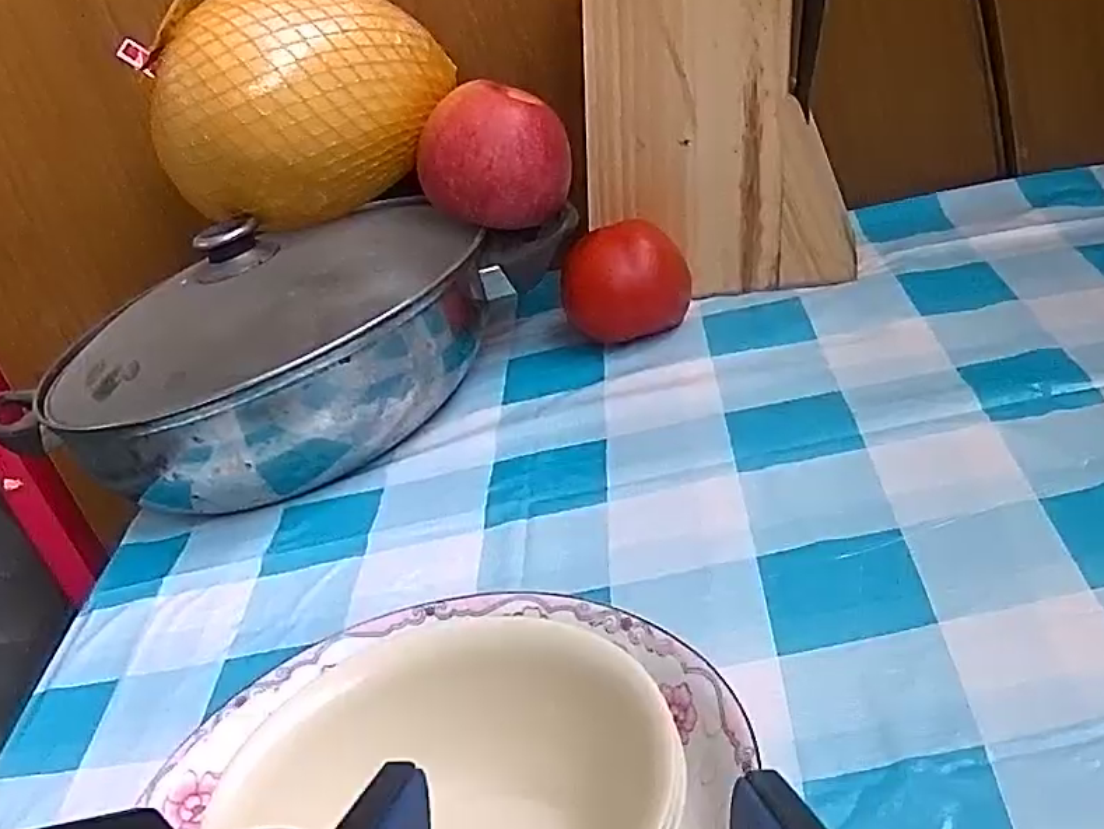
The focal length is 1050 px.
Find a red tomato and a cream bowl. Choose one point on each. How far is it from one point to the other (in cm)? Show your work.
Red tomato: at (624, 280), depth ≈ 53.4 cm
Cream bowl: at (539, 735), depth ≈ 23.6 cm
Gap in the image plane ≈ 18.6 cm
Depth gap = 53.4 - 23.6 = 29.8 cm
Distance = √(gap in the image plane² + depth gap²) = √(18.6² + 29.8²) = 35.1 cm
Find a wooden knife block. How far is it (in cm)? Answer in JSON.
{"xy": [703, 140], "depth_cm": 53.4}
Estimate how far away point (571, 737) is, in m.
0.230
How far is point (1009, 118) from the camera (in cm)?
59.3
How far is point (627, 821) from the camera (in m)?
0.212
